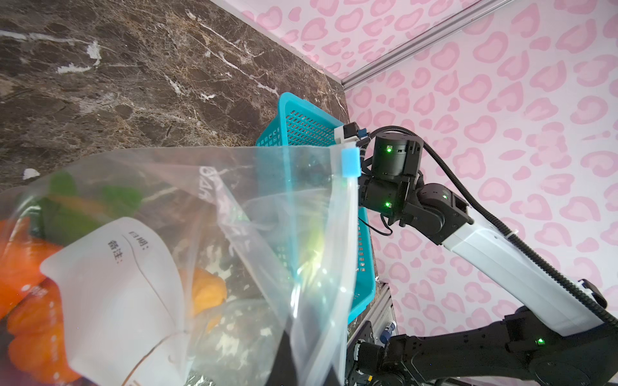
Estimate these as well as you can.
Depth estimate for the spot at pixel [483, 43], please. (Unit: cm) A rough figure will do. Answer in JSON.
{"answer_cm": 60}
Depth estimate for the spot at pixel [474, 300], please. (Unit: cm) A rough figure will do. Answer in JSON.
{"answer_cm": 67}
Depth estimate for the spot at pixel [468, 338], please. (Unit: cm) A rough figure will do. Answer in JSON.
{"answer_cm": 38}
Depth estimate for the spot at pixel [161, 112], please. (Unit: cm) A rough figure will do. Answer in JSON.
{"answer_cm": 29}
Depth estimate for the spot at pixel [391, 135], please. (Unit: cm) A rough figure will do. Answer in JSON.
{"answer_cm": 33}
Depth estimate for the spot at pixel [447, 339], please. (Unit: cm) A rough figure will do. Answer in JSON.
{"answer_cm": 41}
